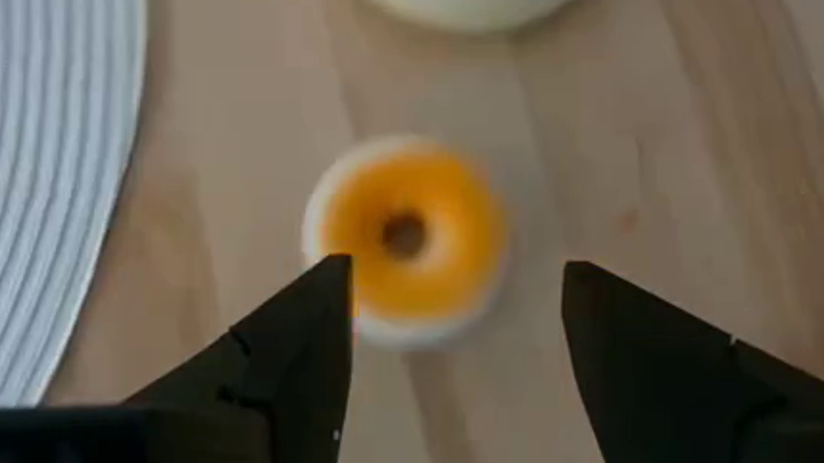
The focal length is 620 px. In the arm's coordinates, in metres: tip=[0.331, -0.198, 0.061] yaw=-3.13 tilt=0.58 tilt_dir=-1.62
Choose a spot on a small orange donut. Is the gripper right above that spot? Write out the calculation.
Small orange donut: at (406, 239)
Where the gripper would land: (449, 294)
Error right in the image ≈ -0.010 m
Error up in the image ≈ 0.013 m
Image right, in the arm's axes = (cos(yaw), sin(yaw)) = (cos(-3.13), sin(-3.13)) = (-1.000, -0.012)
Image up, in the arm's axes = (-sin(yaw), cos(yaw)) = (0.012, -1.000)
Move = error right × image right + error up × image up = -0.010 × (-1.000, -0.012) + 0.013 × (0.012, -1.000) = (0.010, -0.013) m
Goal = tip + move = (0.331, -0.198) + (0.010, -0.013) = (0.341, -0.211) m
Distance to move = √(0.010² + (-0.013)²) = 0.016 m
Lined up (within 0.02 m)? 0.016 < 0.02, so yes
